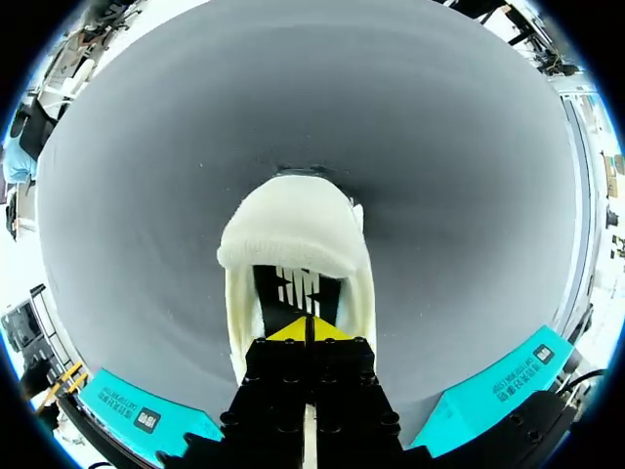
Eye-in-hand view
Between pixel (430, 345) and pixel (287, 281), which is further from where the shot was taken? I'd go with pixel (430, 345).
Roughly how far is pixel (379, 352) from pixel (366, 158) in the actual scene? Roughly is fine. About 20 cm.
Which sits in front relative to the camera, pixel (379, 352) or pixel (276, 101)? Pixel (276, 101) is closer to the camera.
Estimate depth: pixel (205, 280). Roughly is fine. It's 18 cm away.
